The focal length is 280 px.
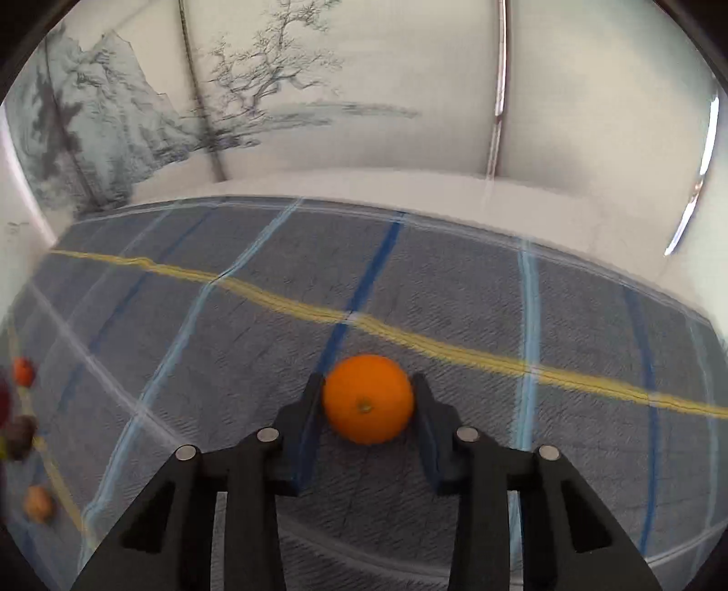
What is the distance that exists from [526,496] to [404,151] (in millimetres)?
421

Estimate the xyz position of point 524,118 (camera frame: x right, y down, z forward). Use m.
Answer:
(0.221, -0.262, 0.275)

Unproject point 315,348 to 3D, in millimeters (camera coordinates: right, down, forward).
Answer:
(-27, 22, 149)

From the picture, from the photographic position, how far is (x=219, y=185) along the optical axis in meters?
0.328

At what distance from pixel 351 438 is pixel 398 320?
79 millimetres

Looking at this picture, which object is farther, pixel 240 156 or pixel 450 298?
pixel 240 156

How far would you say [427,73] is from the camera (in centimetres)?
26.7

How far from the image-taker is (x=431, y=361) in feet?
0.456

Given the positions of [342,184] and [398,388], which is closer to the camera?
[398,388]

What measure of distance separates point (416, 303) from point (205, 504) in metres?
0.144

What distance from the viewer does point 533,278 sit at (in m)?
0.170

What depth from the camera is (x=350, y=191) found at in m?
0.264

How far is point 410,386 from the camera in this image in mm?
104

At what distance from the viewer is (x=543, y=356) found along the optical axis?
133 mm

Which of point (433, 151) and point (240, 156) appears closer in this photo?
point (433, 151)

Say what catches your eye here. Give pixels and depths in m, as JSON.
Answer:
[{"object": "round orange citrus fruit", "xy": [367, 401], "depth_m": 0.090}]

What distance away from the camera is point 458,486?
0.062 meters

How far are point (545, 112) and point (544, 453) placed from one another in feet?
1.372
